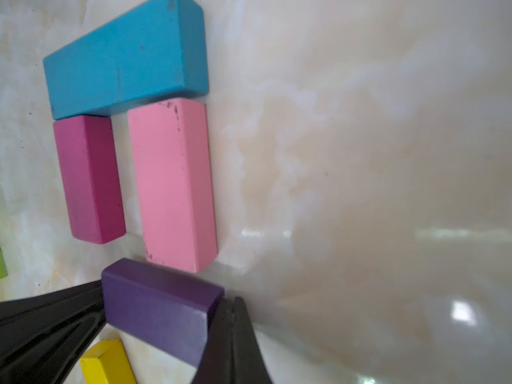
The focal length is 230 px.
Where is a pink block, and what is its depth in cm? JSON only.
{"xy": [167, 125], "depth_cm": 7.8}
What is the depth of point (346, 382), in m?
0.080
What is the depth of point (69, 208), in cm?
11.9
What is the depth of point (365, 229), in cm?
7.0
